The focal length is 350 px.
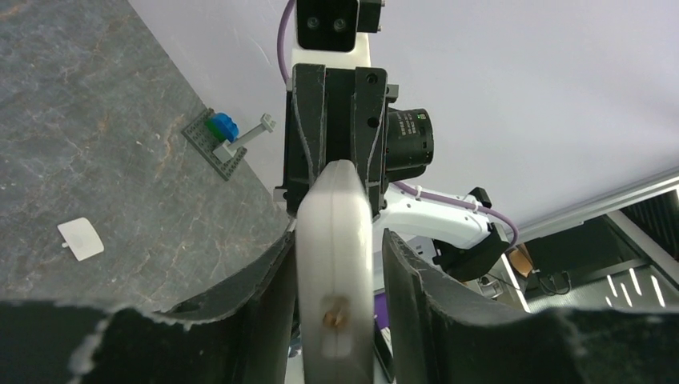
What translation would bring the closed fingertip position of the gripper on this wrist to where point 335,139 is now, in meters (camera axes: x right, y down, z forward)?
(-0.005, -0.056, 0.091)

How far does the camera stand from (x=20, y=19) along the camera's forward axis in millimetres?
474

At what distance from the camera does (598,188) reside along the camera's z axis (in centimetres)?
76.6

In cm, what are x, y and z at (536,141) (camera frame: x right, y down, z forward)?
(41.5, -11.0, 74.0)

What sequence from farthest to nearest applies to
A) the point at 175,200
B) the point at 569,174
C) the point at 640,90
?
the point at 569,174 → the point at 640,90 → the point at 175,200

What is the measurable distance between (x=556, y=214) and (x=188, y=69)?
895 mm

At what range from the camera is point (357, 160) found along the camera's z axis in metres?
0.199

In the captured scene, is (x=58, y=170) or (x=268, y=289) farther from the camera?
(x=58, y=170)

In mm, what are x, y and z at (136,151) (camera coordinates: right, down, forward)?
(-333, -65, 547)

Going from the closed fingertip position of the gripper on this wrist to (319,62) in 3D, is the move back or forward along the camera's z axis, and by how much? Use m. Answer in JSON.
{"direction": "forward", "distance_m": 0.101}

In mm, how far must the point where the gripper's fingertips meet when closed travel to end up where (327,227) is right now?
77

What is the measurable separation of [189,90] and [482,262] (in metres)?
0.665

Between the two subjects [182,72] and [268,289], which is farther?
[182,72]

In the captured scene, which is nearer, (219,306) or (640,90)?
(219,306)

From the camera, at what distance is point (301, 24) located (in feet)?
0.775

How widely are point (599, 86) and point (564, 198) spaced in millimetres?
251

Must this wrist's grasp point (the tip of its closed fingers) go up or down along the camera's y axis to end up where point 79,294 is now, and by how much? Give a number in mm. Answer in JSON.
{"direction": "down", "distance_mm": 99}

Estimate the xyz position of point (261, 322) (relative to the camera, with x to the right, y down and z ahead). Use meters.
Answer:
(-0.019, 0.030, 0.078)

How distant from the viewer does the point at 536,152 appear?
2.464 feet

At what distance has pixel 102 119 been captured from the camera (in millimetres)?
520

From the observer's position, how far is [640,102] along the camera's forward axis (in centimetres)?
67.6

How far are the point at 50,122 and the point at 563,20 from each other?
0.847 metres

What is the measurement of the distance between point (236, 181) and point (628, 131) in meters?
0.827

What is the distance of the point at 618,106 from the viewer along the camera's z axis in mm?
686

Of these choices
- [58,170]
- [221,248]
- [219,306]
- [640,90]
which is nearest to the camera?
[219,306]

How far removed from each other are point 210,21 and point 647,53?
857mm

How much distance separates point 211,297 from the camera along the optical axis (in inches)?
3.20
